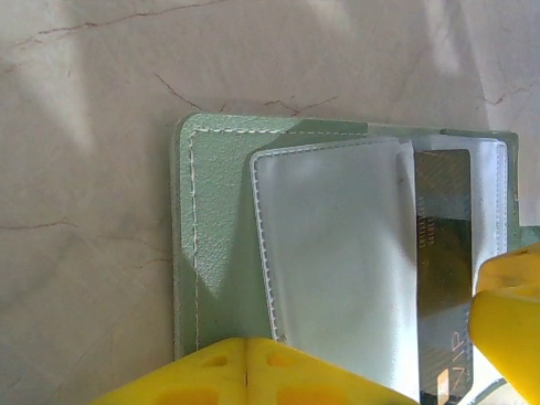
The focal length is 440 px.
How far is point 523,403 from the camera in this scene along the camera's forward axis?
21.7cm

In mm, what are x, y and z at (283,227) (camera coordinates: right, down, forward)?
(3, 6, 100)

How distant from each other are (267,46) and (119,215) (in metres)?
0.054

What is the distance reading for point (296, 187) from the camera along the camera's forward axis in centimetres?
10.3

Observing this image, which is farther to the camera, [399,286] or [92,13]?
[399,286]

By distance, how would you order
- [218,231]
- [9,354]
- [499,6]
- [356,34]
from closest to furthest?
1. [9,354]
2. [218,231]
3. [356,34]
4. [499,6]

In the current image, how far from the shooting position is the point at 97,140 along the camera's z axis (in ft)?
0.251

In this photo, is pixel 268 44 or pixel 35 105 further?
pixel 268 44

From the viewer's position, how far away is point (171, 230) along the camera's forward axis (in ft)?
0.285

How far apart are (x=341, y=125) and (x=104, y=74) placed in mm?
61

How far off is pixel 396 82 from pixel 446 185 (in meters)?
0.038

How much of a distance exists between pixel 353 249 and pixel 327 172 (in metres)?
0.022

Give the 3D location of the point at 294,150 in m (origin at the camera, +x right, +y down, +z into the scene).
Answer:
(0.006, -0.012, 0.103)

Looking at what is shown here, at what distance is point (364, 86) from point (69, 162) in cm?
8.8

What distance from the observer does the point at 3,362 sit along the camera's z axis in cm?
6.7

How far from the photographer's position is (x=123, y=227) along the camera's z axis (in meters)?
0.080

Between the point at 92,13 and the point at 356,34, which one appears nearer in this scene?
the point at 92,13

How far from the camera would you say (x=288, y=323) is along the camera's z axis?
0.101 meters

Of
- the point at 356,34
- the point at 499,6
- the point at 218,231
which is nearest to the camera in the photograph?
the point at 218,231

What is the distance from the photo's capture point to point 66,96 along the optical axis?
73 millimetres

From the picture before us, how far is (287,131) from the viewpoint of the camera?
10.2 centimetres

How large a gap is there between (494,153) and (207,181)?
0.129 metres

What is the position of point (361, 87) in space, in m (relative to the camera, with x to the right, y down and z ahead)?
(0.027, -0.033, 0.128)
